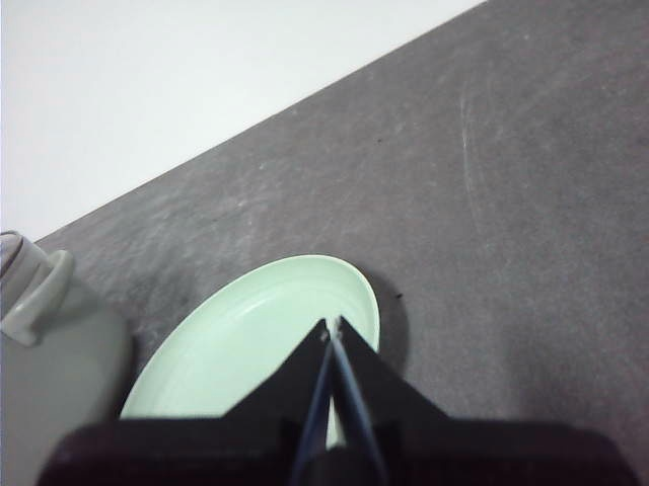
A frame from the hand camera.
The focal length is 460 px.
**Measure the sideways offset of the plate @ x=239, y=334 from the jaws. [metres]**
left 0.07 metres

**How far forward of the tool tip is the plate, along the tool axis in metres?**
about 0.19 metres

**Up or down from the gripper's aim in the wrist cam: how far to the plate in metres?**
down 0.13 metres

